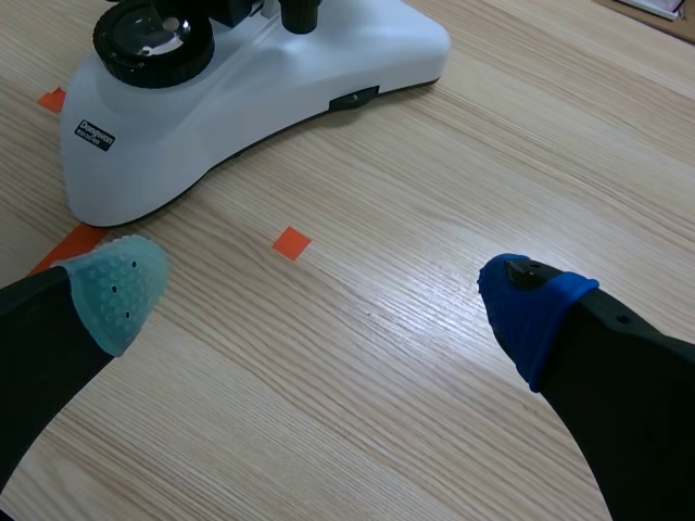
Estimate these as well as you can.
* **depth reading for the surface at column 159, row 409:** 239 mm
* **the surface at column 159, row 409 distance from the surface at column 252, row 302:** 80 mm
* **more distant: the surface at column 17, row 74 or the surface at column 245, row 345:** the surface at column 17, row 74
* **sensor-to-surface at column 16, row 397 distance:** 76 mm
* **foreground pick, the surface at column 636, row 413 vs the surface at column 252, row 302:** the surface at column 636, row 413
